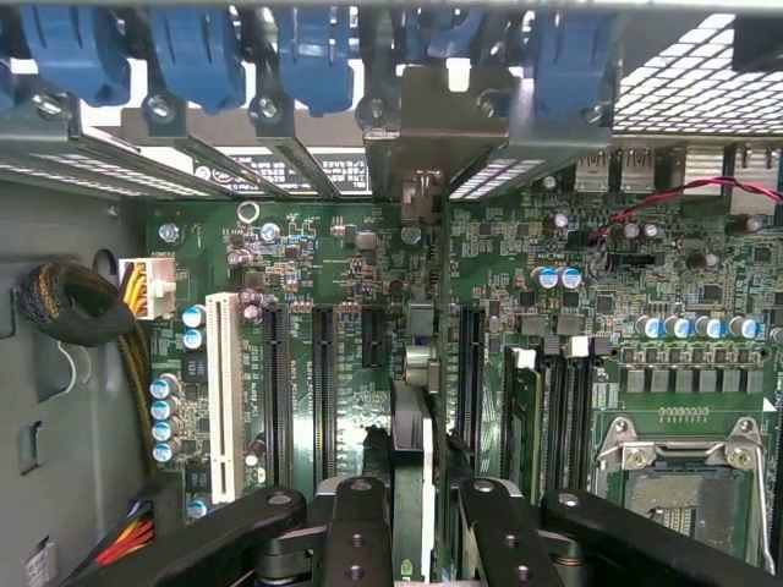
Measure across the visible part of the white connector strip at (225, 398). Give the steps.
Real size ≈ 1.3 cm
Edge pixels: (208, 398), (241, 398)
Size in the image = 241 - 208 = 33 px
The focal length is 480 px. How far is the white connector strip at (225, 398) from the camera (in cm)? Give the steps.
Depth = focal length · real size / size in the image = 480 · 1.3 / 33 = 18.9 cm
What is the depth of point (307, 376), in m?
0.204
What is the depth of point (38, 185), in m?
0.141
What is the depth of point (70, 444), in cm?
16.4
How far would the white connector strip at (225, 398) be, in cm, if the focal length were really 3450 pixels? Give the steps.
Depth = focal length · real size / size in the image = 3450 · 1.3 / 33 = 135.9 cm
